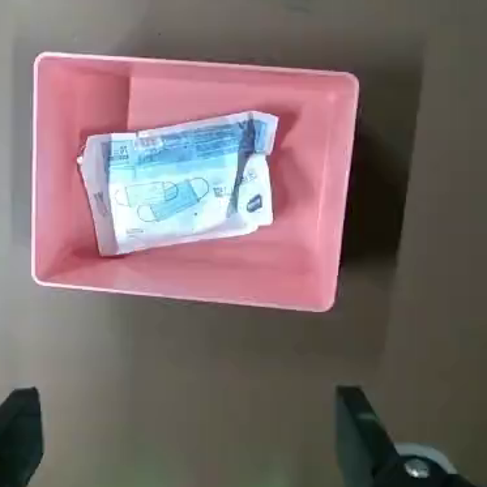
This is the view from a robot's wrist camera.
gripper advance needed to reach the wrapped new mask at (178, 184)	43.6 centimeters
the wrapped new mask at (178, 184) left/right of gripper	Left
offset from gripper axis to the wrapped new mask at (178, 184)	Left 4.1 centimeters, up 3.9 centimeters
